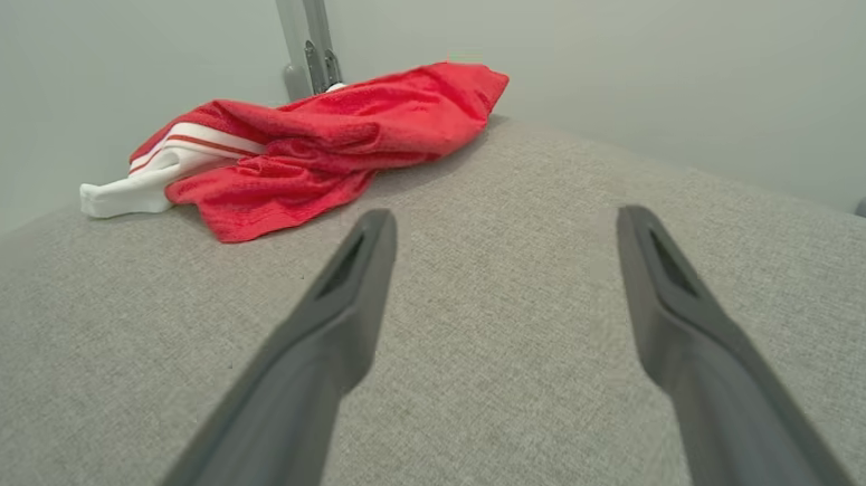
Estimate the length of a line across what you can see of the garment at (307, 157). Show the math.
Real size ≈ 29.1 cm
Edge pixels: (82, 196), (486, 127)
Apparent size = √((486 − 82)² + (196 − 127)²) = 410 px
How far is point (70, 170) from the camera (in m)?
0.797
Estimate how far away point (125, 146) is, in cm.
84.7
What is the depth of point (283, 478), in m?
0.062
